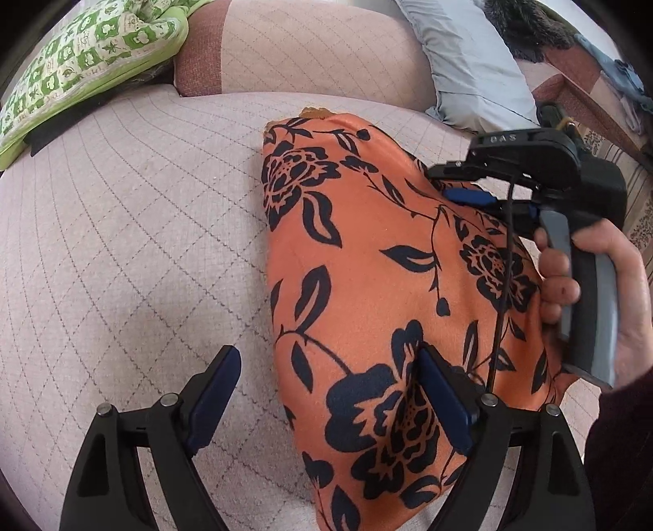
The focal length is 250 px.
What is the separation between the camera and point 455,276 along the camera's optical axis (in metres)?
0.123

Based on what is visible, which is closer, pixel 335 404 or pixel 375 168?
pixel 335 404

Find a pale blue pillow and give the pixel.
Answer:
(473, 70)

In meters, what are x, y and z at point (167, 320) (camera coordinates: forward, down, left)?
(0.132, 0.025, 0.098)

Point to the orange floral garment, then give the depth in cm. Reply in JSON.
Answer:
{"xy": [380, 286], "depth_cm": 10.2}

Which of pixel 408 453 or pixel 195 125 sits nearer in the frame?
pixel 408 453

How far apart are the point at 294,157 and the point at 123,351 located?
0.549 ft

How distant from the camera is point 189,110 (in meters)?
0.264

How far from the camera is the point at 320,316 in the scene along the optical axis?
3.78 inches

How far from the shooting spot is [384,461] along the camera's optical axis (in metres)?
0.080

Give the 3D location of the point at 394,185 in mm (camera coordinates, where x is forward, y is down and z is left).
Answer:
(153, -63, -46)

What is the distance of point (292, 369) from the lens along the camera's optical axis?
9.3cm

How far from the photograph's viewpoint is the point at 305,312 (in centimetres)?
9.9

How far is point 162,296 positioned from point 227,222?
7.4 cm

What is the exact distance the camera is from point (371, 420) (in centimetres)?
8.2

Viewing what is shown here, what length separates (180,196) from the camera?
0.180 m

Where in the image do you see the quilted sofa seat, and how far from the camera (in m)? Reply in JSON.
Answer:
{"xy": [134, 245], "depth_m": 0.150}

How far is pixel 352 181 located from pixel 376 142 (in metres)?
0.067

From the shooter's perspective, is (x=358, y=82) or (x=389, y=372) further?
(x=358, y=82)

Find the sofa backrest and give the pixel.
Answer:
(310, 53)

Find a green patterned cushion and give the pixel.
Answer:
(86, 61)

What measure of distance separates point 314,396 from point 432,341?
0.058 metres
